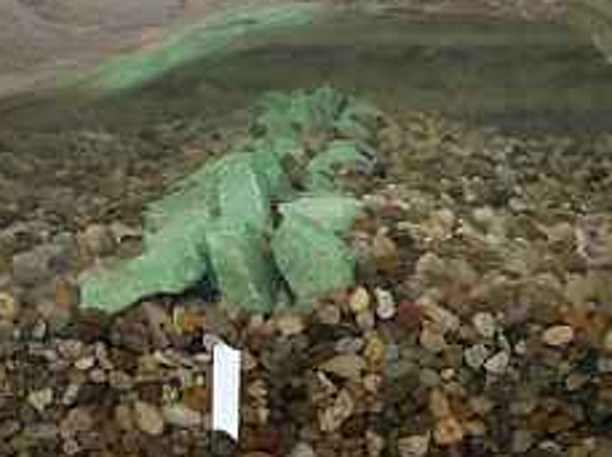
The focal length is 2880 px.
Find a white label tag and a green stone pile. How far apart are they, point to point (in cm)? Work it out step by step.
White label tag: at (228, 391), depth ≈ 148.4 cm
Green stone pile: at (257, 215), depth ≈ 151.4 cm
Gap across the image ≈ 9.1 cm
Depth gap = 151.4 − 148.4 = 3.0 cm
Total distance = √(gap across the image² + depth gap²) = √(9.1² + 3.0²) = 9.6 cm
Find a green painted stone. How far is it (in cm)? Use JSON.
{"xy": [148, 273], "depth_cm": 148.8}
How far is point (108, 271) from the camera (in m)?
1.490
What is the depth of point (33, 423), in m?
1.480
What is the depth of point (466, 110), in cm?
154.1
